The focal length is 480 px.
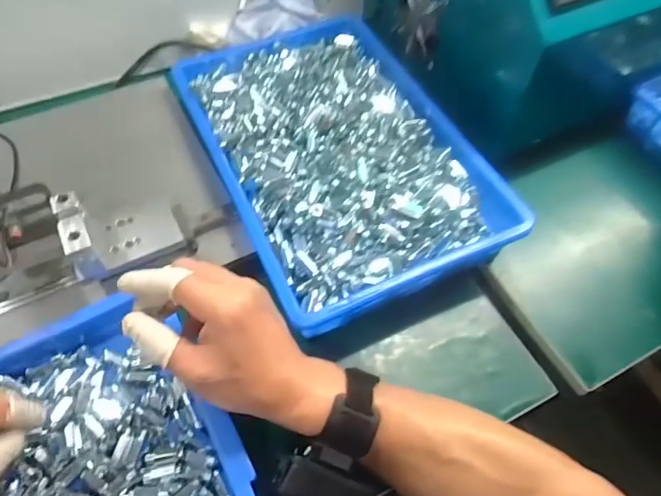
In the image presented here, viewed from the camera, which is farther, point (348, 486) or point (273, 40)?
point (273, 40)

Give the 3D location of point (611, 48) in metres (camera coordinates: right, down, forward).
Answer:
(0.352, -0.250, 0.607)

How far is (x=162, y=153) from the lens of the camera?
1.768 feet

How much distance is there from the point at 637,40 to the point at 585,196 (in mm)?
246

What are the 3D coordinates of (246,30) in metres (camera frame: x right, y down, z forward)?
(-0.107, -0.276, 0.607)

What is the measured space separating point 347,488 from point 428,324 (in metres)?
0.17

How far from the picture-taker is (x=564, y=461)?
1.142ft

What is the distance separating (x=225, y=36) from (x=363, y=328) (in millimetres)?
416

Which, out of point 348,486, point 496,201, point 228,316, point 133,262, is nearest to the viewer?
point 228,316

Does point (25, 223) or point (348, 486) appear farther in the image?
point (25, 223)

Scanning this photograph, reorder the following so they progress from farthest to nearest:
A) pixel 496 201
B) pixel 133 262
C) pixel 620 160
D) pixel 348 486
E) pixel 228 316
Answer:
pixel 620 160
pixel 496 201
pixel 133 262
pixel 348 486
pixel 228 316

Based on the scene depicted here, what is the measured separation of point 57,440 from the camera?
377 millimetres

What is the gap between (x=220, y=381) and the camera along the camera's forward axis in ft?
1.05

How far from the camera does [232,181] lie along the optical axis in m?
0.47

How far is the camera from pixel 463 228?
47.5 centimetres

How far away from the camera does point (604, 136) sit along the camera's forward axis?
0.58 m

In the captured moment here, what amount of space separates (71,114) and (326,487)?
0.49 meters

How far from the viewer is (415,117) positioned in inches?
20.78

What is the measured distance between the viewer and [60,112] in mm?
556

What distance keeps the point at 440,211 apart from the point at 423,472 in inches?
9.18

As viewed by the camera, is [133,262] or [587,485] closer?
[587,485]

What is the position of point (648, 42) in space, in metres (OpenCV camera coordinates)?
(0.417, -0.270, 0.637)

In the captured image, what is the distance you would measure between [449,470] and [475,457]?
20 millimetres
